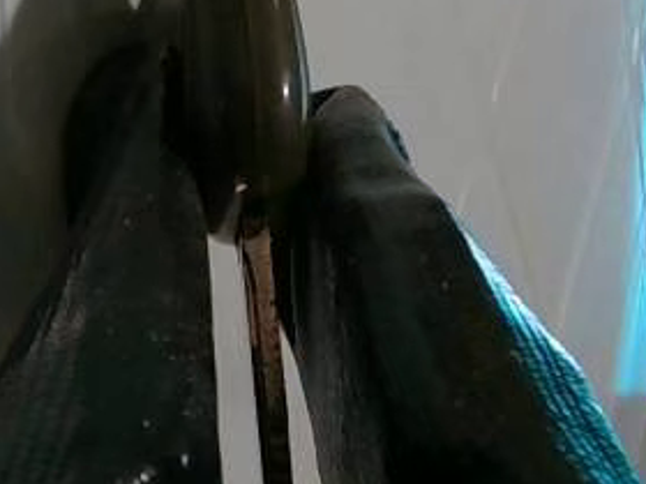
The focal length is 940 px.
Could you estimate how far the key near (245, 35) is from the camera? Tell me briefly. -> 8.2 cm, roughly.
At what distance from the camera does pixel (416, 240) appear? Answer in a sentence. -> I'd estimate 7.2 cm.
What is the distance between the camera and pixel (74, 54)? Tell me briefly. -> 9.6 cm, roughly.
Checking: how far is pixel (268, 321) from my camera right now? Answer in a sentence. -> It's about 8.8 cm away.
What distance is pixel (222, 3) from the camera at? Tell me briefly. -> 8.3 cm, roughly.
